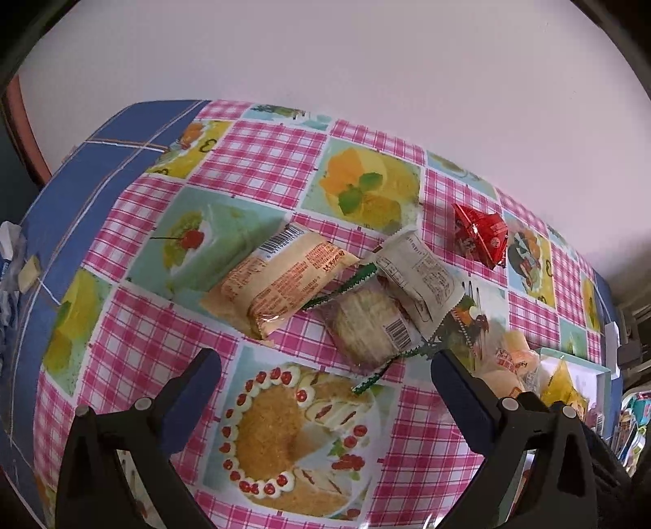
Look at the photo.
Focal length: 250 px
- Camera distance of the spot at pixel (416, 232)? Measure in cm. Roughly is fine.
- roughly 21 centimetres
- What's the straight distance from the spot at pixel (258, 209) over to the spot at pixel (361, 331)? Measure in cm. Roughly is fine.
- roughly 14 centimetres
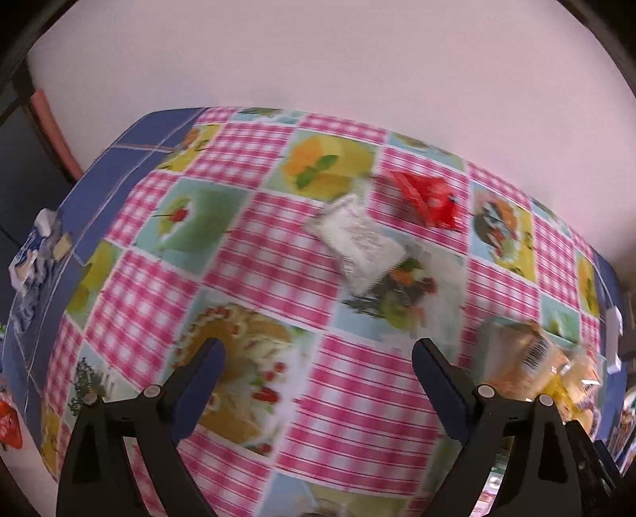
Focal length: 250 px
- Camera distance of the spot at pixel (374, 131)? Measure in cm. Roughly is fine.
- roughly 30 centimetres
- What's the straight distance from the spot at pixel (374, 131) over to the spot at pixel (233, 425)? Measure in cm. Roughly is fine.
- roughly 38 centimetres
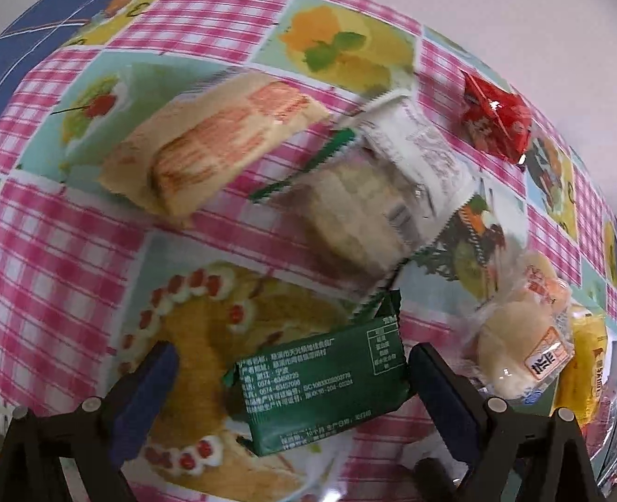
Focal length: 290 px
- Camera distance of the spot at pixel (409, 116)? Measure in cm. Roughly is fine.
- roughly 15 centimetres
- What's the straight distance from the spot at pixel (409, 116) over to the spot at pixel (311, 292)? Measure in cm. Roughly is fine.
- roughly 12 centimetres
